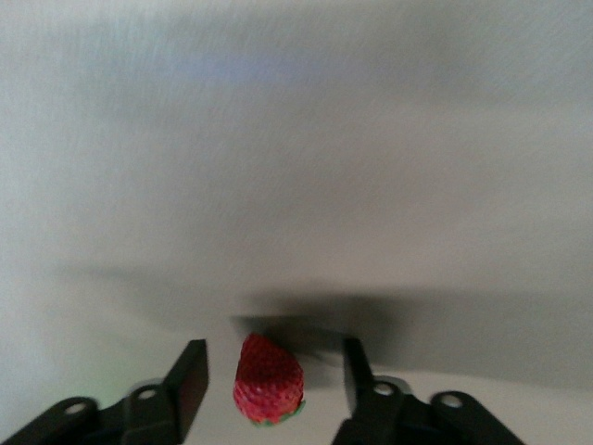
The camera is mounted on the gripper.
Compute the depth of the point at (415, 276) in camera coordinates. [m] ~0.130m
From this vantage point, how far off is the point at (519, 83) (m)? ~0.094m
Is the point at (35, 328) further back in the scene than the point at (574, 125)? yep
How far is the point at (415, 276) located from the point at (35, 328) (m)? ~0.226m
